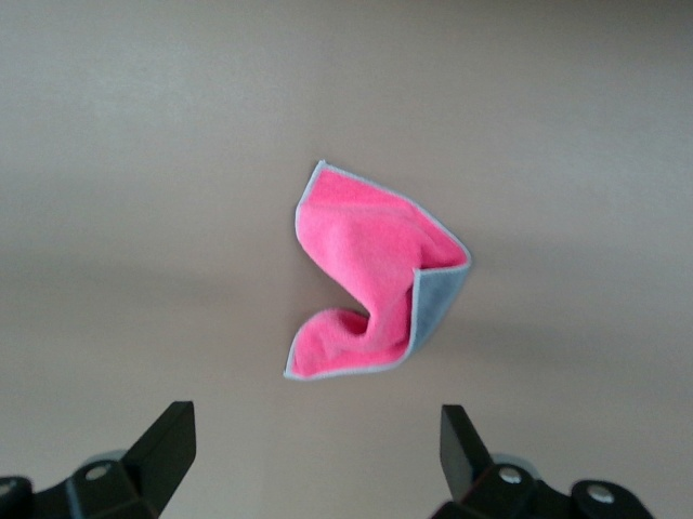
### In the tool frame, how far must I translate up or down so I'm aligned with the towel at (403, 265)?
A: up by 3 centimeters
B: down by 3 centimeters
A: up by 3 centimeters

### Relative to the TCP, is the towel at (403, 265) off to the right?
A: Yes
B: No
A: Yes

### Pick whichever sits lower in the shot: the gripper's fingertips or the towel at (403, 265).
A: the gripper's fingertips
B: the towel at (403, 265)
A: the gripper's fingertips

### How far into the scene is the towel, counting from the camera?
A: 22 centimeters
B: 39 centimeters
B: 39 centimeters

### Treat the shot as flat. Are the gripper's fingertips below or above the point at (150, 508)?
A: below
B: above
B: above

